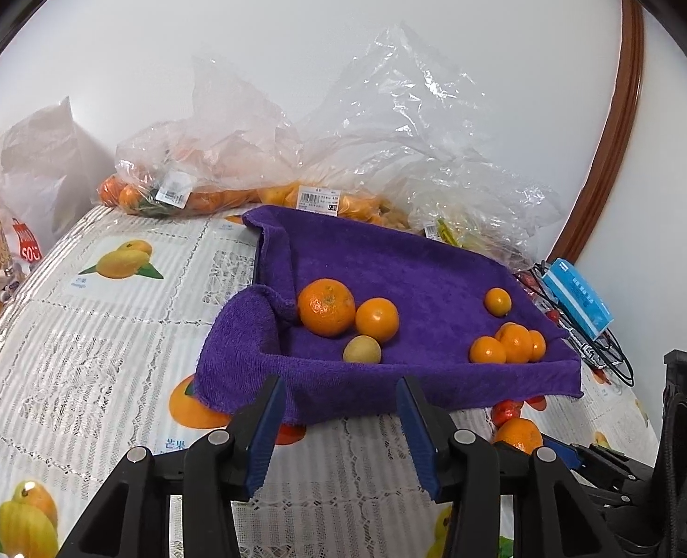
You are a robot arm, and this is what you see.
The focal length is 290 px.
Depth estimate for the purple towel-lined tray at (x=393, y=274), please.
A: 0.316 meters
B: 0.116 meters
C: 0.191 meters
D: 0.522 meters
A: 0.316 meters
What's nearer the camera in this picture, the yellowish fruit at (x=362, y=349) or pixel (x=139, y=266)?
A: pixel (x=139, y=266)
B: the yellowish fruit at (x=362, y=349)
B: the yellowish fruit at (x=362, y=349)
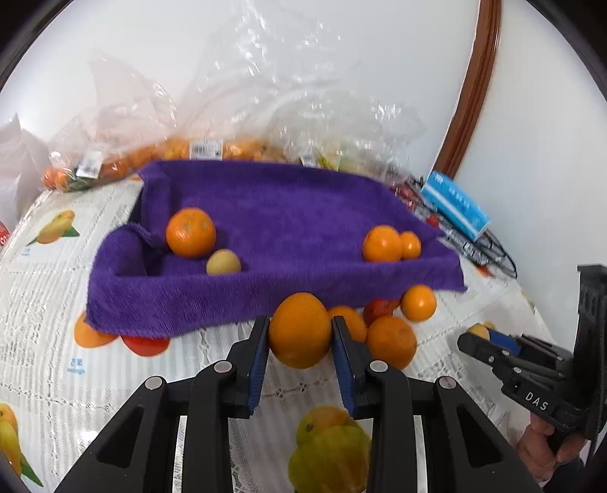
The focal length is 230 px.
Depth estimate for the bigger orange at (x=190, y=232), please.
A: 0.238 meters
B: 0.110 meters
C: 0.162 meters
D: 0.075 meters
C: 0.162 meters
What's nearer the camera in this picture, the purple towel at (x=280, y=242) or the pale yellowish fruit at (x=224, y=262)?
A: the purple towel
B: the pale yellowish fruit
B: the pale yellowish fruit
